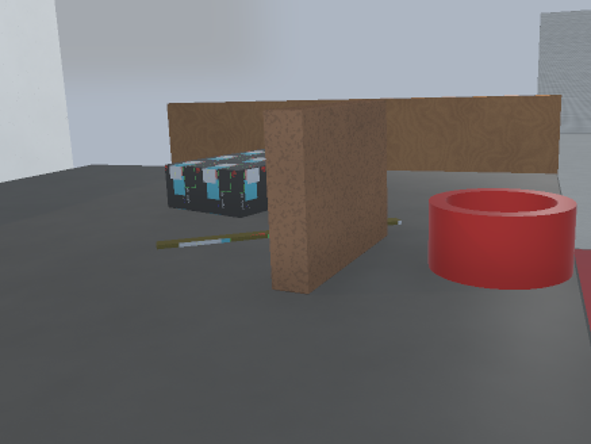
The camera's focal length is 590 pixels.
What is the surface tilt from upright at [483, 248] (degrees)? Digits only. 0
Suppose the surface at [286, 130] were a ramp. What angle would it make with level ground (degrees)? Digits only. 90
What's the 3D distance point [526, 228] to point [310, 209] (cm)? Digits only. 14
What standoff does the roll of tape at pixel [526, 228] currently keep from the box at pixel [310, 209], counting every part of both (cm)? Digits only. 5
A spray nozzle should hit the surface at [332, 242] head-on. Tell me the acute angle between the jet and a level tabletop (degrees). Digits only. 0
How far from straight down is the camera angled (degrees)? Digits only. 77
